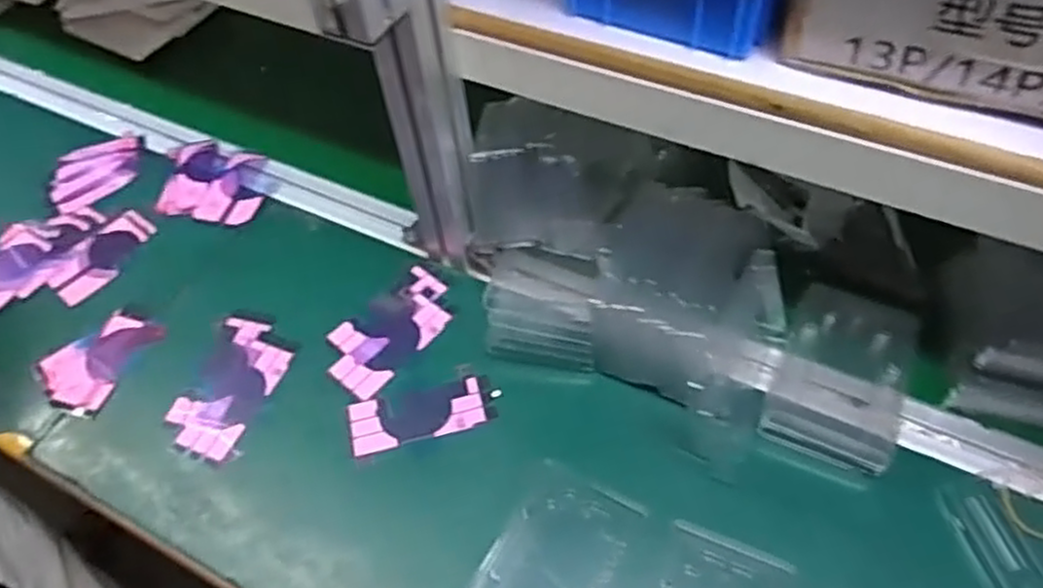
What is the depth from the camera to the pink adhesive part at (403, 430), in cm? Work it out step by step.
Edge pixels: (348, 431), (499, 395)
Physical size across the line of sight ≈ 11.8 cm
Apparent size = √((499 − 348)² + (431 − 395)²) = 155 px
Focal length ≈ 750 px
Distance = focal length × physical size ÷ apparent size = 750 × 11.8 ÷ 155 = 57.1 cm
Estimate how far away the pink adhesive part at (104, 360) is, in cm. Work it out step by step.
Edge pixels: (49, 401), (164, 327)
Physical size across the line of sight ≈ 11.2 cm
Apparent size = √((164 − 49)² + (401 − 327)²) = 137 px
Distance = focal length × physical size ÷ apparent size = 750 × 11.2 ÷ 137 = 61.3 cm
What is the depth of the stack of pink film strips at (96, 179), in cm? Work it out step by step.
Edge pixels: (48, 189), (138, 159)
Physical size across the line of sight ≈ 9.6 cm
Apparent size = √((138 − 48)² + (189 − 159)²) = 95 px
Distance = focal length × physical size ÷ apparent size = 750 × 9.6 ÷ 95 = 75.8 cm
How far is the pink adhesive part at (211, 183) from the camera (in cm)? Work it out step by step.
Edge pixels: (158, 196), (265, 195)
Physical size across the line of sight ≈ 10.5 cm
Apparent size = √((265 − 158)² + (196 − 195)²) = 107 px
Distance = focal length × physical size ÷ apparent size = 750 × 10.5 ÷ 107 = 73.6 cm
